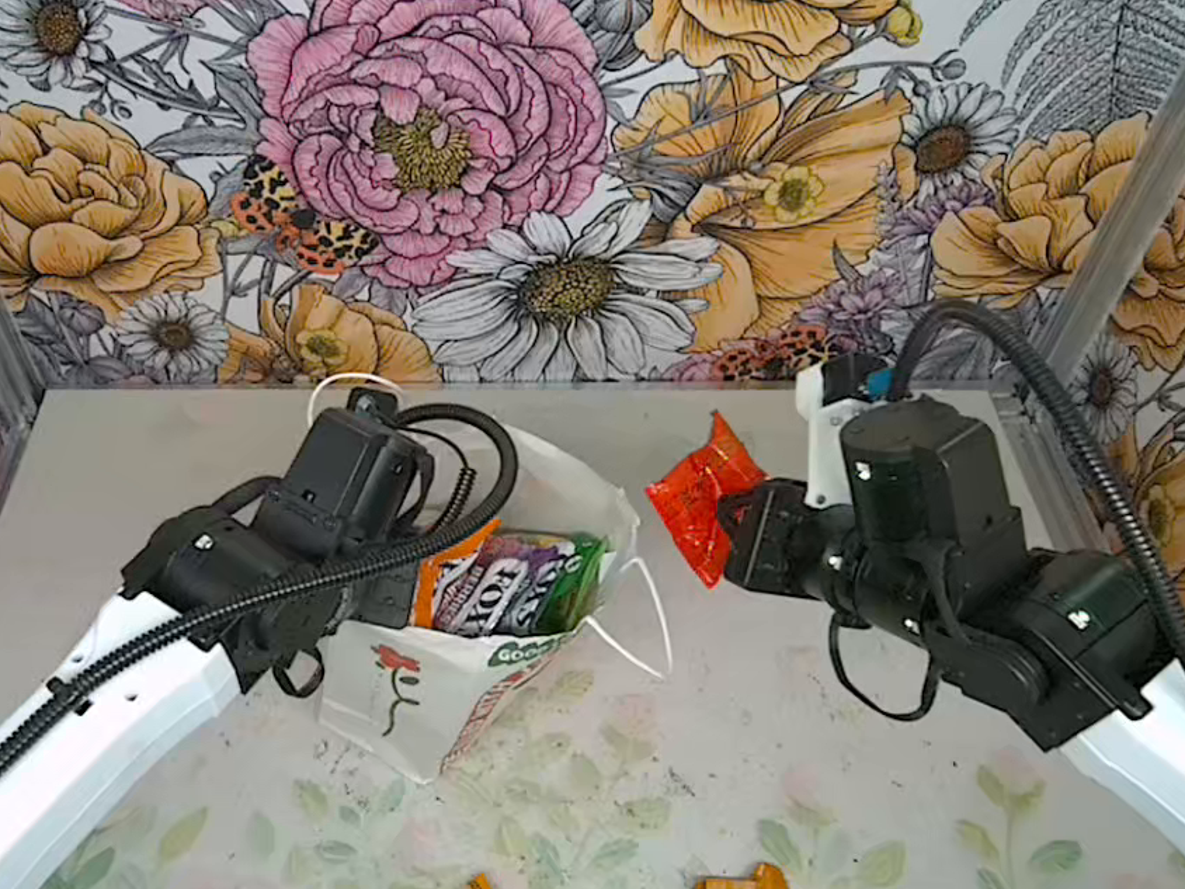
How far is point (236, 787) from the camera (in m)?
0.927
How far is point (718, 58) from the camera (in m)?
0.970
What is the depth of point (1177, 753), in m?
0.444
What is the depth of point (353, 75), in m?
0.971
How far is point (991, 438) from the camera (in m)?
0.497
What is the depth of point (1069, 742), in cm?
47.9
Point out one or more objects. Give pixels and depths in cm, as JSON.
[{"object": "green Fox's lemon candy bag", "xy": [572, 591], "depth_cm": 83.4}]
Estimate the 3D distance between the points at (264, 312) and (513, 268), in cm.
28.0
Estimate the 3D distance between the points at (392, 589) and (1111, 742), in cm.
40.2
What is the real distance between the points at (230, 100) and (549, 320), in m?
0.407
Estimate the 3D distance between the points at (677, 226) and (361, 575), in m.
0.646
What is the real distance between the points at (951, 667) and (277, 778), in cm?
61.2
